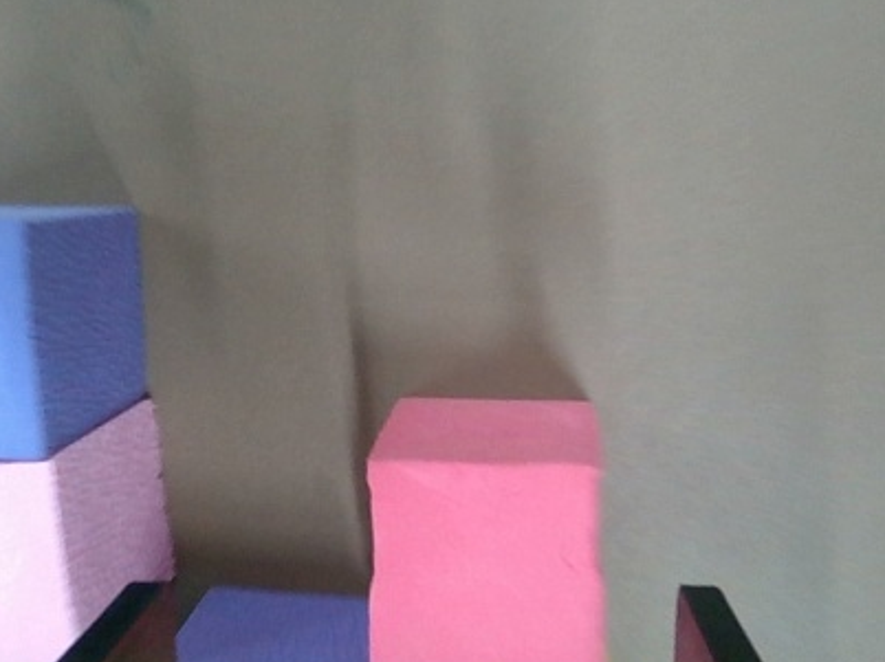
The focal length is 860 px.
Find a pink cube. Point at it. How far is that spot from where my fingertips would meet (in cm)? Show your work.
Where the fingertips would meet: at (424, 635), depth ≈ 16.4 cm
Pink cube: at (487, 583), depth ≈ 20.5 cm
Ahead = object depth − fingertip depth = 20.5 − 16.4 = 4.1 cm
Right of the fingertips ≈ 1.3 cm
Down from the fingertips ≈ 0.3 cm
Straight-line distance = √(ahead² + right² + down²) = √(4.1² + 1.3² + 0.3²) = 4.3 cm
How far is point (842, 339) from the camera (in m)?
0.255
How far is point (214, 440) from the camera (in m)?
0.271
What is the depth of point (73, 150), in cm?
25.8
